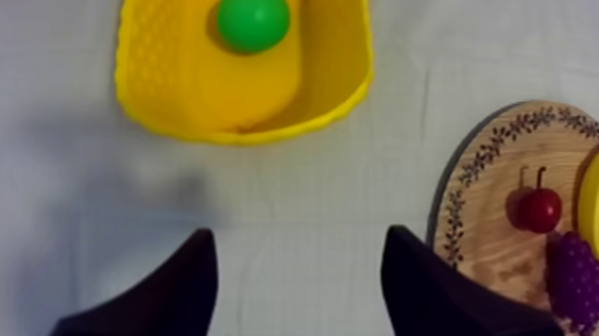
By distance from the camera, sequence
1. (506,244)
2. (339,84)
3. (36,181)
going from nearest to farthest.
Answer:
(339,84)
(36,181)
(506,244)

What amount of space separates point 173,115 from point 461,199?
29.6 centimetres

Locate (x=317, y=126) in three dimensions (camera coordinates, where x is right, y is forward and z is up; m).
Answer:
(0.012, 0.284, 0.029)

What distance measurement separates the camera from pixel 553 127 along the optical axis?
0.414 meters

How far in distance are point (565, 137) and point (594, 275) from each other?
167 millimetres

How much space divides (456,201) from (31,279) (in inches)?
18.19

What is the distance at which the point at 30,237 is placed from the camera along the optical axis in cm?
37.0

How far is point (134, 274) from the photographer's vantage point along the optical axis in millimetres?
379

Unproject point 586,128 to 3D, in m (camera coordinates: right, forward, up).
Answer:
(0.357, 0.417, 0.049)

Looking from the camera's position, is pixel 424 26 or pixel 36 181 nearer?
pixel 36 181

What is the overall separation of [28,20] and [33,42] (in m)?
0.033

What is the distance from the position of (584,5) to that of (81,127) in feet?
2.177

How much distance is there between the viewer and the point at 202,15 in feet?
1.302

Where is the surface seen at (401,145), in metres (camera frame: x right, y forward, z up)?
(0.105, 0.411, 0.023)

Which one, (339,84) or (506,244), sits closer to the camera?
(339,84)

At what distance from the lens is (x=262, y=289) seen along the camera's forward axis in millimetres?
388

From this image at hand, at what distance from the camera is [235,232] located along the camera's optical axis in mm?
391

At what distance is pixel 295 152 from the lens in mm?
402

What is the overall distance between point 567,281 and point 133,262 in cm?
47.0

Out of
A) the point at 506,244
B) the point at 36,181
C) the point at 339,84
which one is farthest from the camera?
the point at 506,244

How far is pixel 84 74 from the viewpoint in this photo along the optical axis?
387mm

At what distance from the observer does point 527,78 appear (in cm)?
42.8

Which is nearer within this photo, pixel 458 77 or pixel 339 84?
pixel 339 84
